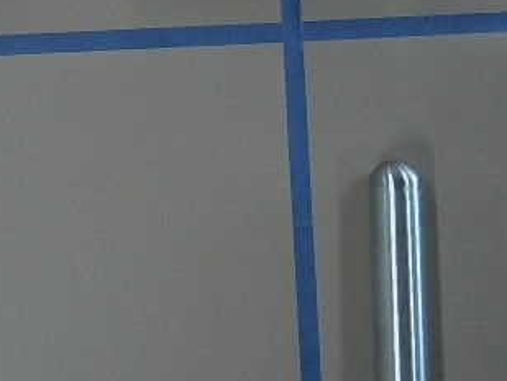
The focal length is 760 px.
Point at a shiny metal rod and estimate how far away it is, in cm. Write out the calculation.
Position in the image: (401, 230)
Opposite edges: (376, 326), (428, 324)
Size in the image = sqrt((428 - 376)^2 + (326 - 324)^2) = 52 px
Real size ≈ 2.5 cm
Depth = focal length * real size / size in the image = 760 * 2.5 / 52 = 36.5 cm
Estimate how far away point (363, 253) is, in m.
0.37
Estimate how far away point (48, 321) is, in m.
0.37
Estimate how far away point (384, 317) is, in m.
0.37
